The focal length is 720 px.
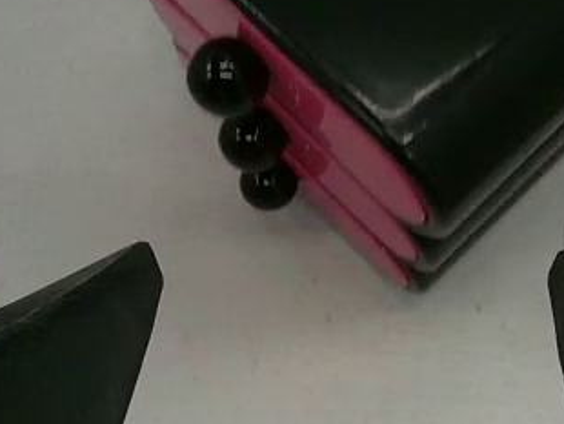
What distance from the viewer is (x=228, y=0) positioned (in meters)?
0.25

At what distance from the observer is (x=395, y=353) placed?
14.98 inches

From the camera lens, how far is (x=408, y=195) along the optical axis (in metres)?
0.24

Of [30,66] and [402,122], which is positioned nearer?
[402,122]

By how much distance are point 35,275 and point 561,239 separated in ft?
0.97

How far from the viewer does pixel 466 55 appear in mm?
225

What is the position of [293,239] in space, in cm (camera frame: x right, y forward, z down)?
(0.8, 40.6, 1.5)

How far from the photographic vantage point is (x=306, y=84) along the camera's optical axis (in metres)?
0.24

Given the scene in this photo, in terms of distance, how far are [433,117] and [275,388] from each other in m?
0.21

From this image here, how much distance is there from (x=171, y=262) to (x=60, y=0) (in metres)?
0.19

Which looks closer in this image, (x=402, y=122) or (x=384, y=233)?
(x=402, y=122)

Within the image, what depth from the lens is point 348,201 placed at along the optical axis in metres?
0.32

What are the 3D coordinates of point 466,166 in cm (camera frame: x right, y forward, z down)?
(6.1, 22.9, -1.5)

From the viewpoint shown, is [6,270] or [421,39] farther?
[6,270]

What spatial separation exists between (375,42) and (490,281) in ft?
0.66

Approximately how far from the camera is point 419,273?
0.34 m

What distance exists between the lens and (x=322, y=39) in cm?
23.3

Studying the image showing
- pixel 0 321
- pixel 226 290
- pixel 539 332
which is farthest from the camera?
pixel 226 290

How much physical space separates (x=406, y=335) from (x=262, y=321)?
3.08 inches

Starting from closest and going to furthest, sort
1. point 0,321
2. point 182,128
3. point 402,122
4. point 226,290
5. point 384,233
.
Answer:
point 0,321, point 402,122, point 384,233, point 226,290, point 182,128

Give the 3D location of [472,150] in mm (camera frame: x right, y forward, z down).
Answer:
(63, 228, -20)

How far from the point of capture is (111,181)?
0.43 m

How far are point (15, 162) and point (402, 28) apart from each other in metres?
0.29
